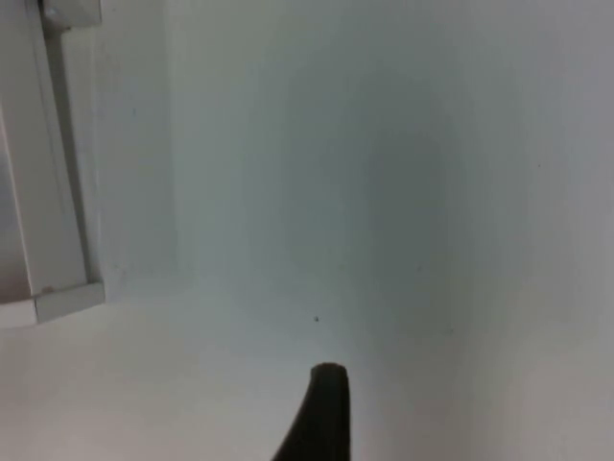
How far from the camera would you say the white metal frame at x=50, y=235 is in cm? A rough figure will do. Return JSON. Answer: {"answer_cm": 30}
